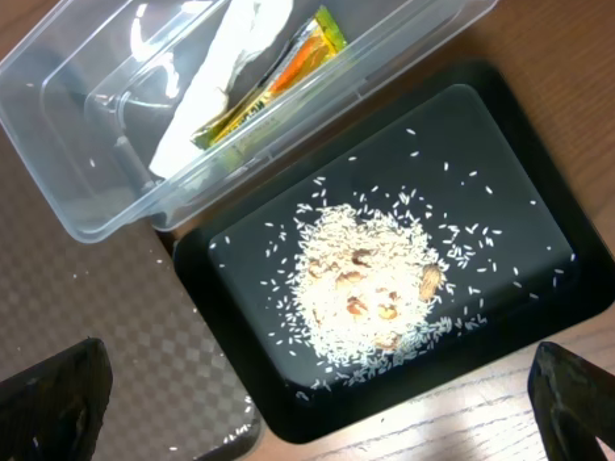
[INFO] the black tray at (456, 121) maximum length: 0.282 m
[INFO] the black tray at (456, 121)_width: 0.200 m
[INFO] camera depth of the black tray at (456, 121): 0.306 m
